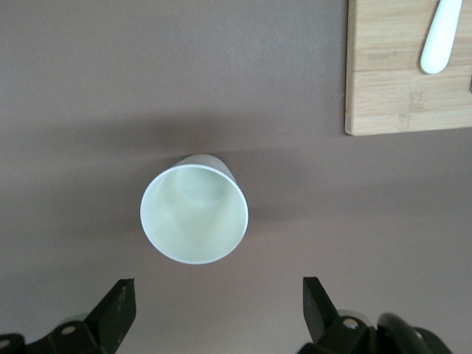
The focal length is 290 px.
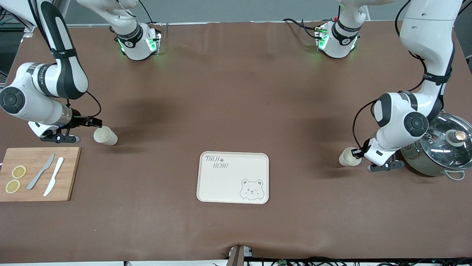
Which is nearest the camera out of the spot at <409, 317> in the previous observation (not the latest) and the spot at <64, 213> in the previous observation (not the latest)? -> Comparing the spot at <409, 317> in the previous observation (not the latest) with the spot at <64, 213> in the previous observation (not the latest), the nearer to the camera is the spot at <64, 213> in the previous observation (not the latest).
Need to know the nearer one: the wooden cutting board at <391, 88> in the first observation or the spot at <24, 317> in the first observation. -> Of the wooden cutting board at <391, 88> in the first observation and the spot at <24, 317> in the first observation, the lower depth value goes to the wooden cutting board at <391, 88> in the first observation.
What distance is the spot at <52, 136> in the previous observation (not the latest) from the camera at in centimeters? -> Relative to the camera, the spot at <52, 136> in the previous observation (not the latest) sits at a depth of 25.4 centimeters.
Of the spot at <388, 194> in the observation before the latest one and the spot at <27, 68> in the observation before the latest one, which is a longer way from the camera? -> Of the two, the spot at <388, 194> in the observation before the latest one and the spot at <27, 68> in the observation before the latest one, the farther is the spot at <388, 194> in the observation before the latest one.
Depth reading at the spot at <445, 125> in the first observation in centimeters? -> As far as I can tell, the spot at <445, 125> in the first observation is 26.2 centimeters from the camera.
